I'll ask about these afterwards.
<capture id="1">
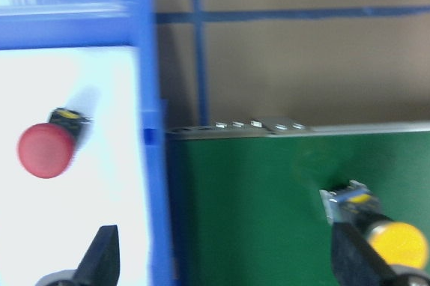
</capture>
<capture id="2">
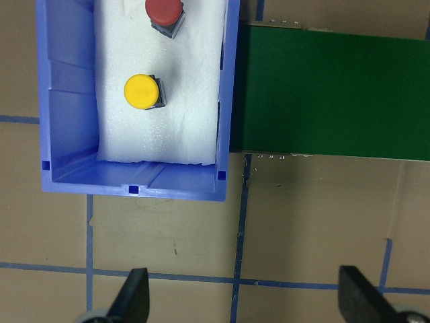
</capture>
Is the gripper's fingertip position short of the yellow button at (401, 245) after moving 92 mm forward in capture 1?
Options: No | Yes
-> No
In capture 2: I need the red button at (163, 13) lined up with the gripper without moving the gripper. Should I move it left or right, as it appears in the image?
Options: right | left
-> right
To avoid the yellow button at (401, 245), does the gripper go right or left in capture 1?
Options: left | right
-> left
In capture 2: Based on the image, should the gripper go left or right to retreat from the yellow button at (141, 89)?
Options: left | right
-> right
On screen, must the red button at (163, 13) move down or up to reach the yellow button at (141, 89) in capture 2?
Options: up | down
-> down
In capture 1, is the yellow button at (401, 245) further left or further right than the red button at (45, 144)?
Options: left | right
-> right
